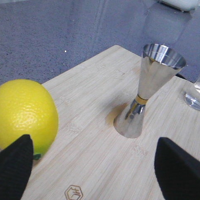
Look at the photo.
From where the picture was taken, the jigger seen at (145, 96) is about 24 centimetres away.
From where the picture was taken, point (138, 45) is about 56 centimetres away.
From where the picture was taken, point (144, 168) is about 24 centimetres away.
